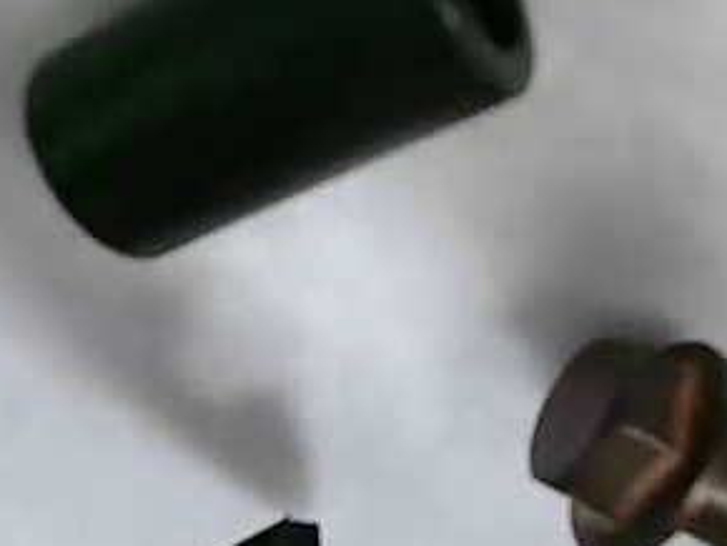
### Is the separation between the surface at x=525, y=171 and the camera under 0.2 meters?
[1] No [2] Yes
2

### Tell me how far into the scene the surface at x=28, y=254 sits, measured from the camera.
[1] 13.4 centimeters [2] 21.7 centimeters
1

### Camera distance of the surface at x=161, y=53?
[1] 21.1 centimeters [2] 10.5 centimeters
2

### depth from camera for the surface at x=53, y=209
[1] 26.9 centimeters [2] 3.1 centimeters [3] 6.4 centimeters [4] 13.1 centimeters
4

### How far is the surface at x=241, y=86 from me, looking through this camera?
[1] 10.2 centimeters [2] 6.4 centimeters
1

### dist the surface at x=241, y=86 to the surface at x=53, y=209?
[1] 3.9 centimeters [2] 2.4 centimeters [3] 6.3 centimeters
1

